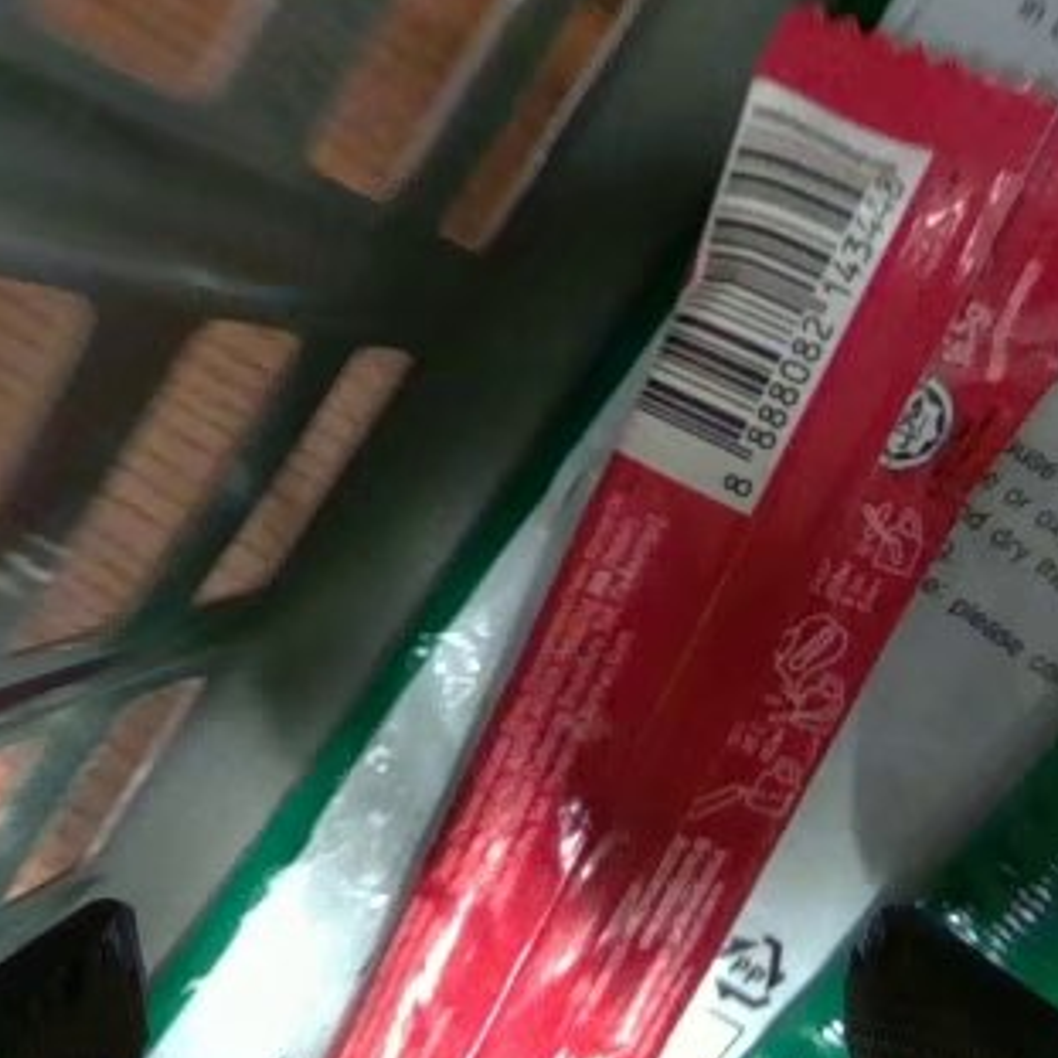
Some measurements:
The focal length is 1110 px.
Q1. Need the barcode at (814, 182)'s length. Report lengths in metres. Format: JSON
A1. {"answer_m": 0.031}

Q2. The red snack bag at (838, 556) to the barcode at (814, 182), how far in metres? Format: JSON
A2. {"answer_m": 0.030}

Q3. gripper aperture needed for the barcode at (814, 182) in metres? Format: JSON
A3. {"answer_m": 0.012}

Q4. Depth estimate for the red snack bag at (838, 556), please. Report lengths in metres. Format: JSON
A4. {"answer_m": 0.092}

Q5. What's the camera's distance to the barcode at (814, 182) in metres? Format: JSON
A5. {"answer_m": 0.088}

